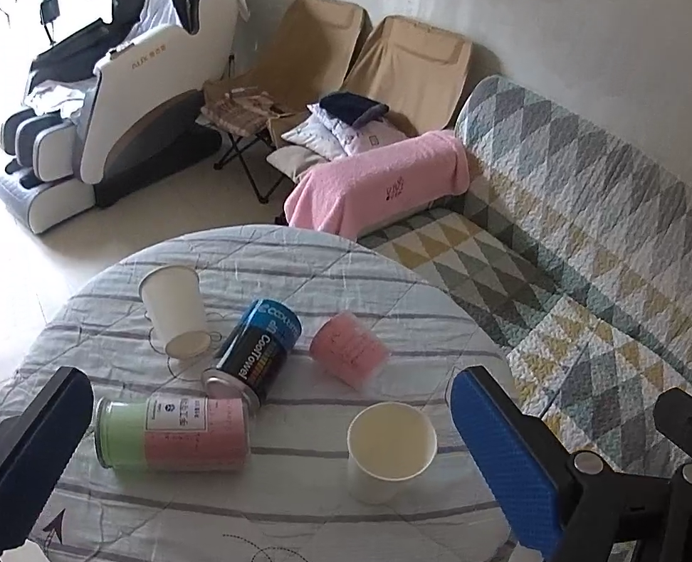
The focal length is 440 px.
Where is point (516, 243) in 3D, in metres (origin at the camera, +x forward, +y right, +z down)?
(1.349, 0.559, -0.110)

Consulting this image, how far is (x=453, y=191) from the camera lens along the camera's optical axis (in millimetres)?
1419

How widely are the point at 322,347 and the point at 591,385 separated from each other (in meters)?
0.840

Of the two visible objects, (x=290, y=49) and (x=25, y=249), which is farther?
(x=290, y=49)

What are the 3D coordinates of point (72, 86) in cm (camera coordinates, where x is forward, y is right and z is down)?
(162.4, -126.8, -91.8)

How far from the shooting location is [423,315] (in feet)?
1.868

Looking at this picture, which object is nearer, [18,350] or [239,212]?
[18,350]

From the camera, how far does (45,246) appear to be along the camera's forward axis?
150.9 cm

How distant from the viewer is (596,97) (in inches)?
46.54

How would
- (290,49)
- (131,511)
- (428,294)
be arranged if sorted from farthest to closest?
1. (290,49)
2. (428,294)
3. (131,511)

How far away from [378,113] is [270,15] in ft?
3.811

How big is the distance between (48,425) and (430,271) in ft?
3.768

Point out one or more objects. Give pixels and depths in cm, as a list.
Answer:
- massage chair [129, 89]: 149.0 cm
- round table [279, 552]: 32.5 cm
- dark blue can [254, 354]: 41.2 cm
- green-and-pink can [172, 435]: 32.9 cm
- pink cup [348, 349]: 44.4 cm
- quilted sofa [635, 260]: 108.9 cm

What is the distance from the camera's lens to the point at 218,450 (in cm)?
33.8

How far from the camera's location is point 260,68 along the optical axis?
2038 mm

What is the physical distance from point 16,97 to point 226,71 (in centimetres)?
139.9

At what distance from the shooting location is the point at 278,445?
15.96 inches

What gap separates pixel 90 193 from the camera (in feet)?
5.446
